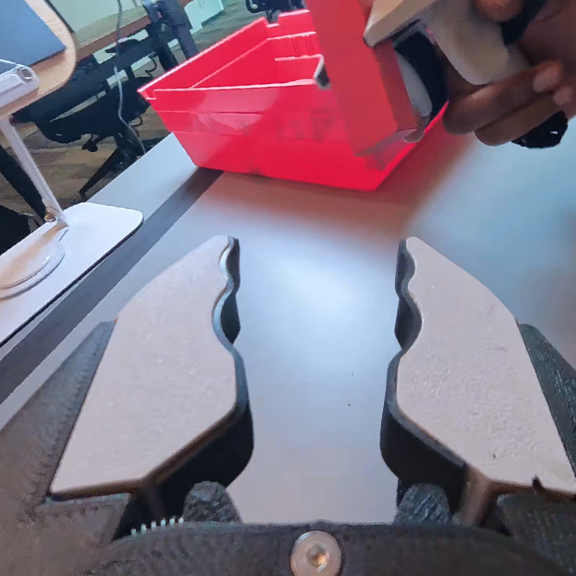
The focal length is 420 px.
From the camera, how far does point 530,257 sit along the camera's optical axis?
0.831 ft

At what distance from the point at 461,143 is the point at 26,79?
38.6 centimetres

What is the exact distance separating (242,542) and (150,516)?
0.81 inches

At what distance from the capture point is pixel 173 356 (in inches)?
3.37

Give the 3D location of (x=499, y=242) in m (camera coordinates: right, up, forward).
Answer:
(0.142, 0.031, 0.271)

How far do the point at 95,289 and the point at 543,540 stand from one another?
16.08 inches

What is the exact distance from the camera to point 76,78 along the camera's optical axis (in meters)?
1.852

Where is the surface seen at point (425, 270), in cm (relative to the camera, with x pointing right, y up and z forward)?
(3.6, 0.5, 10.7)

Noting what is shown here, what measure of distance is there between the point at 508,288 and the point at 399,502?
13.6cm

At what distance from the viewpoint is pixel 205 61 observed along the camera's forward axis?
0.506 m

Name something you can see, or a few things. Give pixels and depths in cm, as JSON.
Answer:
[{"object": "grey table", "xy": [524, 284], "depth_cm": 24.0}, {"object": "red plastic bin", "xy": [251, 116], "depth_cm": 37.8}]

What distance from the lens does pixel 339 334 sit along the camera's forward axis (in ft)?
0.870

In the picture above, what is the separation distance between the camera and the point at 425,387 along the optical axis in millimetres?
76

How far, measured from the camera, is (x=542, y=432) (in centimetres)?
6.7

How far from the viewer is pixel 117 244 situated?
447 millimetres
